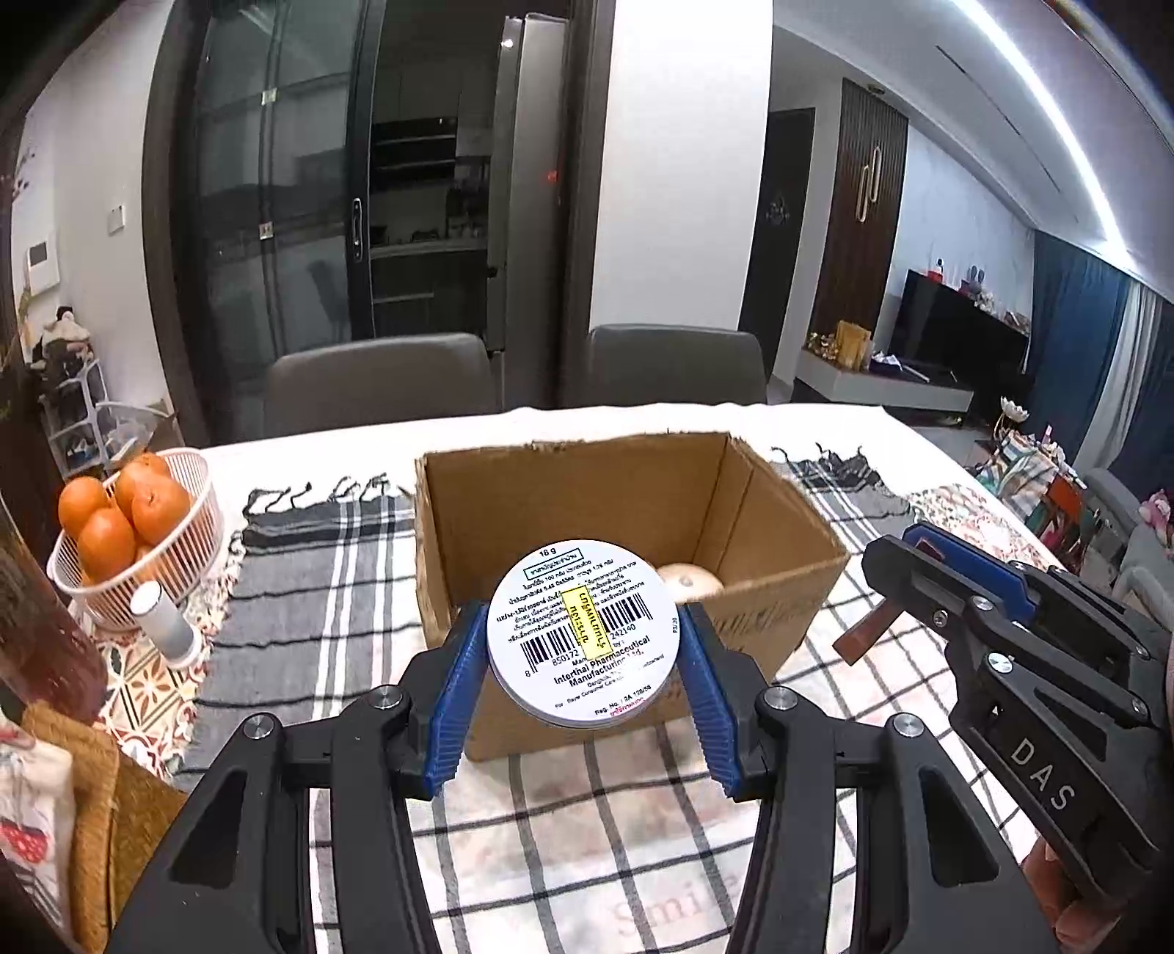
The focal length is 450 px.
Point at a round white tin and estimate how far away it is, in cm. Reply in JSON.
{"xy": [584, 635], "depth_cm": 10.6}
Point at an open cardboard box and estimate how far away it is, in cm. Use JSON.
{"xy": [573, 500], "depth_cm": 32.9}
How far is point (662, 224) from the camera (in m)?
1.279
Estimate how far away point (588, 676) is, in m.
0.100
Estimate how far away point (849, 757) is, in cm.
6.2
